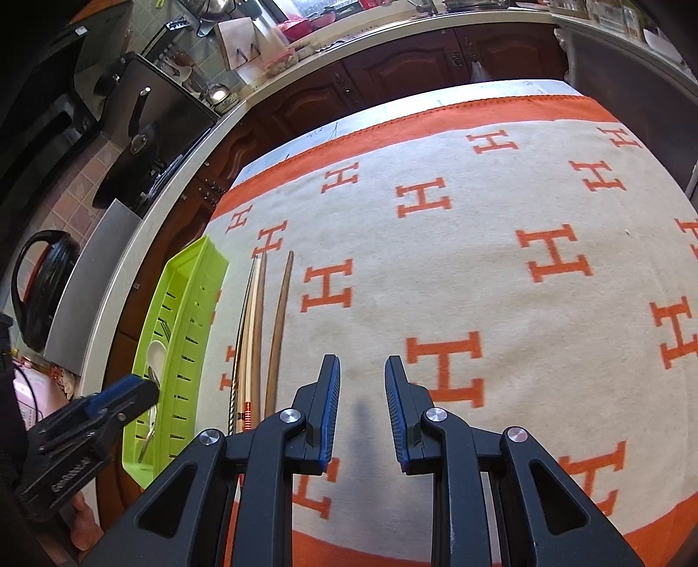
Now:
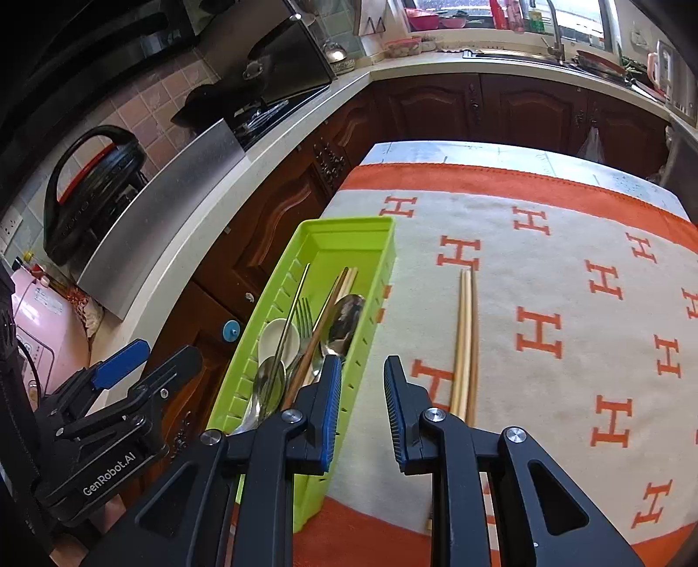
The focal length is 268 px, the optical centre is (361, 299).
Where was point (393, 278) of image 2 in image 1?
[224, 283]
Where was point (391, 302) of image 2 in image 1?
[220, 304]
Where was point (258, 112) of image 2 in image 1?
[159, 174]
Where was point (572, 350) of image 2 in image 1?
[365, 292]
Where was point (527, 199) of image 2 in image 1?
[343, 158]
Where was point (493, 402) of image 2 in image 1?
[279, 370]
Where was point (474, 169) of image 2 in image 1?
[304, 154]
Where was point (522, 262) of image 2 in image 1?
[319, 223]
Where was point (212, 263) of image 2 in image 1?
[132, 315]
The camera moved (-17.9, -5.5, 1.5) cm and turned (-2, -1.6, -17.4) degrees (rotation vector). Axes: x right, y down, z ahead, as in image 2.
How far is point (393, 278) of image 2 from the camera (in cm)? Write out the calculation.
Match in image 1: (224, 283)
Lens distortion: too large to triangulate
Estimated depth ~ 28.3 cm
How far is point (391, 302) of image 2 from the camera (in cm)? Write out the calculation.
Match in image 1: (220, 304)
Lens distortion: too large to triangulate
Estimated depth ~ 26.8 cm
